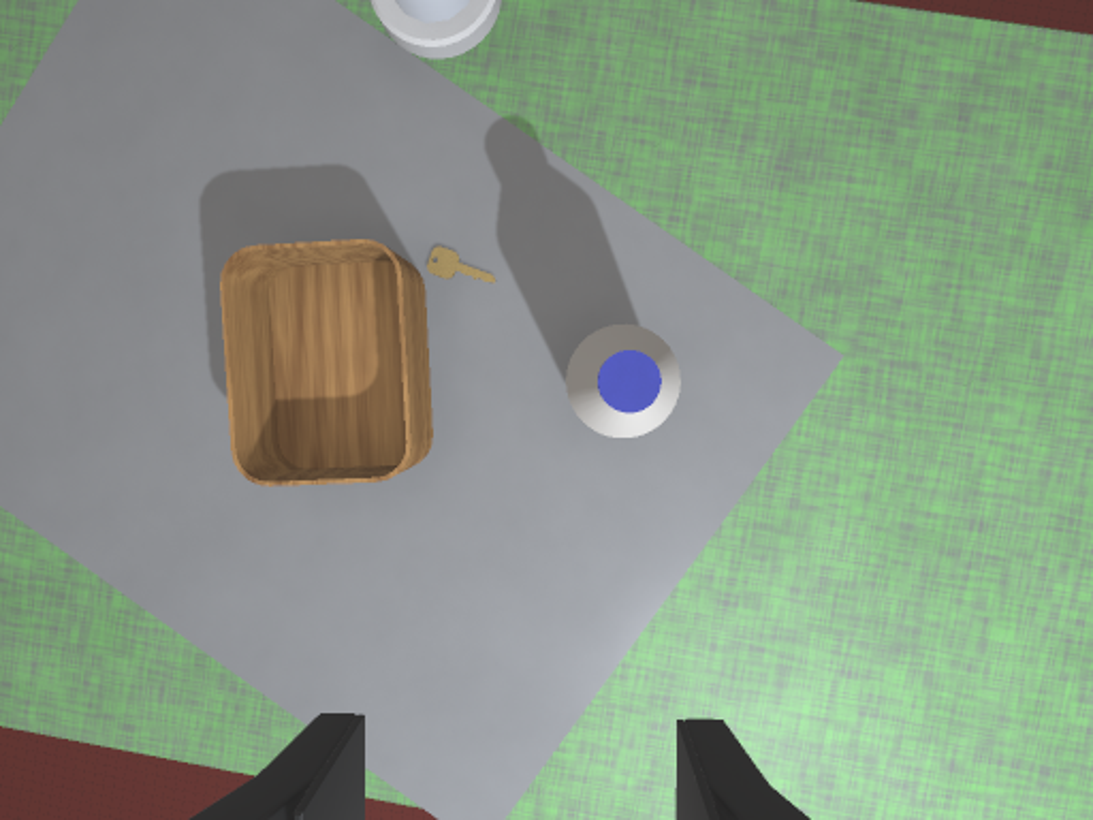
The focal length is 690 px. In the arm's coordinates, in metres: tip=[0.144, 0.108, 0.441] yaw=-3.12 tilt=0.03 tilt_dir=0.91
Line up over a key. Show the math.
Key: at (453, 265)
Where the gripper would land: (567, 463)
Offset right in the image ≈ -0.080 m
Offset up in the image ≈ 0.141 m
Image right, in the arm's axes = (cos(yaw), sin(yaw)) = (cos(-3.12), sin(-3.12)) = (-1.000, -0.022)
Image up, in the arm's axes = (-sin(yaw), cos(yaw)) = (0.022, -1.000)
Move = offset right * image right + offset up * image up = -0.080 * (-1.000, -0.022) + 0.141 * (0.022, -1.000) = (0.083, -0.139) m
New position = tip + move = (0.144, 0.108) + (0.083, -0.139) = (0.227, -0.031) m
Distance to move = sqrt(0.083^2 + (-0.139)^2) = 0.162 m
Already lined up (within 0.02 m)? 0.162 >= 0.02, so no
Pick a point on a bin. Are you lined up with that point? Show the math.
Bin: at (325, 361)
Where the gripper would land: (567, 463)
Offset right in the image ≈ -0.173 m
Offset up in the image ≈ 0.074 m
Image right, in the arm's axes = (cos(yaw), sin(yaw)) = (cos(-3.12), sin(-3.12)) = (-1.000, -0.022)
Image up, in the arm's axes = (-sin(yaw), cos(yaw)) = (0.022, -1.000)
Move = offset right * image right + offset up * image up = -0.173 * (-1.000, -0.022) + 0.074 * (0.022, -1.000) = (0.175, -0.070) m
New position = tip + move = (0.144, 0.108) + (0.175, -0.070) = (0.319, 0.038) m
Distance to move = sqrt(0.175^2 + (-0.070)^2) = 0.188 m
Lined up (within 0.02 m)? 0.188 >= 0.02, so no
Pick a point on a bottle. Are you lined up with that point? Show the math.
Bottle: at (622, 381)
Where the gripper would land: (567, 463)
Offset right in the image ≈ 0.029 m
Offset up in the image ≈ 0.059 m
Image right, in the arm's axes = (cos(yaw), sin(yaw)) = (cos(-3.12), sin(-3.12)) = (-1.000, -0.022)
Image up, in the arm's axes = (-sin(yaw), cos(yaw)) = (0.022, -1.000)
Move = offset right * image right + offset up * image up = 0.029 * (-1.000, -0.022) + 0.059 * (0.022, -1.000) = (-0.028, -0.060) m
New position = tip + move = (0.144, 0.108) + (-0.028, -0.060) = (0.116, 0.048) m
Distance to move = sqrt((-0.028)^2 + (-0.060)^2) = 0.066 m
Lined up (within 0.02 m)? 0.066 >= 0.02, so no
